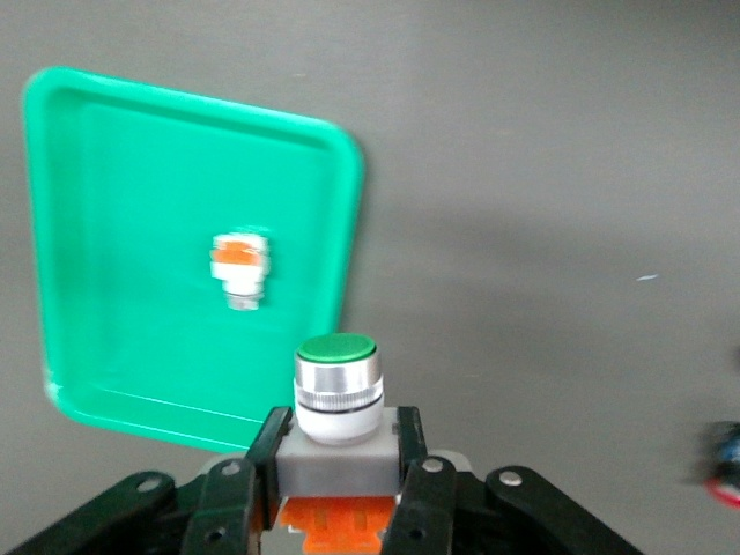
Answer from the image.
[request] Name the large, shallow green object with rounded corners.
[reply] a tray
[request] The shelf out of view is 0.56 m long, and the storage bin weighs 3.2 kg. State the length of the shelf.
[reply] 0.56 m
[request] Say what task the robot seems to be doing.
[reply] moving a small part with a gripper
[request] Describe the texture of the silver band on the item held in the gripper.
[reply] fine vertical ridges
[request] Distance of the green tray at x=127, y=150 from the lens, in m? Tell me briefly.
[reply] Looks like 0.378 m.
